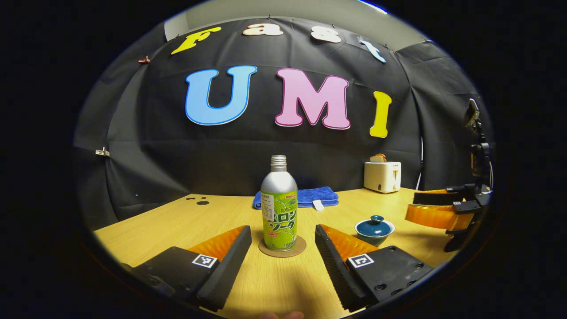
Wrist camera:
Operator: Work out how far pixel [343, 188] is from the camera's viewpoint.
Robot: 0.583 meters.
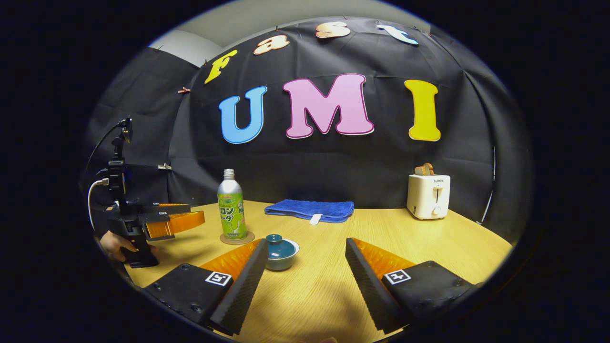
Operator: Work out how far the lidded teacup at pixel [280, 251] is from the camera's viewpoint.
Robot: 0.210 meters.
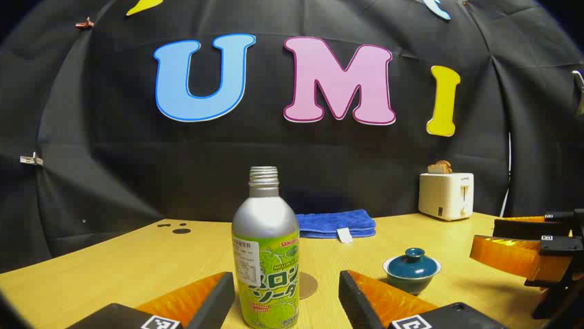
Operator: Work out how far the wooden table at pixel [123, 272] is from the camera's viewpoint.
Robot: 0.248 meters.
